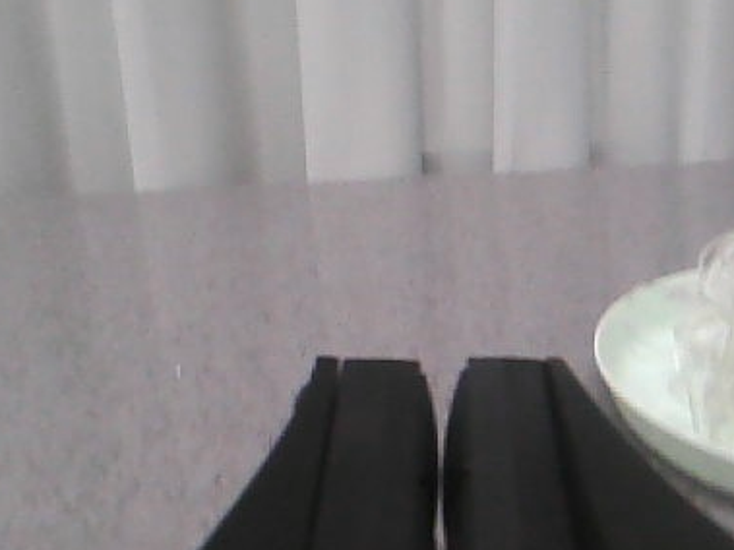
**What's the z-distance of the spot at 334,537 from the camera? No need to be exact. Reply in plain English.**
0.08 m, roughly.

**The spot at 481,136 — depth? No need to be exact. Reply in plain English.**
0.75 m, roughly.

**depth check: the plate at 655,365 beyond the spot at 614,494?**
yes

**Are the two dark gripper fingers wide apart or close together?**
Close together

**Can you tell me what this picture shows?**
Two black gripper fingers reach over a speckled greyish-pink surface, with a pale round dish holding something clear or whitish at the right and whitish curtain-like folds behind.

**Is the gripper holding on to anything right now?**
No, there is nothing visible between its fingers.

